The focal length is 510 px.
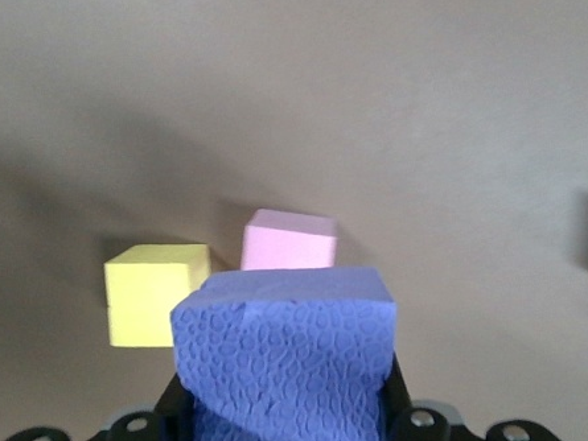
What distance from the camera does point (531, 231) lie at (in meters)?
0.399

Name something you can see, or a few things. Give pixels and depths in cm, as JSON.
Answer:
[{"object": "purple foam cube", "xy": [287, 375], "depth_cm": 13.1}]

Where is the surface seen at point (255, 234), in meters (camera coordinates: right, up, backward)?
(-0.026, -0.009, -0.353)

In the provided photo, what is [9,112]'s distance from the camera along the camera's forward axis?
41.8cm

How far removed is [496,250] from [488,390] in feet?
0.393

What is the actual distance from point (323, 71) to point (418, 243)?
0.156 meters

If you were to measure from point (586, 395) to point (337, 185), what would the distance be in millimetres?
273

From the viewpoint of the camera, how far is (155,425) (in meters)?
0.118

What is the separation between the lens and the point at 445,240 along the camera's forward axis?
40.6cm

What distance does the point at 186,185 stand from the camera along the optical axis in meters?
0.415

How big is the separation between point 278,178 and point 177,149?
0.273 feet

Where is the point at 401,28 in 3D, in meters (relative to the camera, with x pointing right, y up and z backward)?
(0.082, 0.147, -0.378)

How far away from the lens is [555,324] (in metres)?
0.411

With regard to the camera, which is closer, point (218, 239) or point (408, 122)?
point (408, 122)

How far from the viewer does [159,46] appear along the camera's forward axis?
1.303ft

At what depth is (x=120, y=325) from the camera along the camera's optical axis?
0.376m

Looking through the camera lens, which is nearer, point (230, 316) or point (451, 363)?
point (230, 316)

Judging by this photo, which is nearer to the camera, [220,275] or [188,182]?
[220,275]
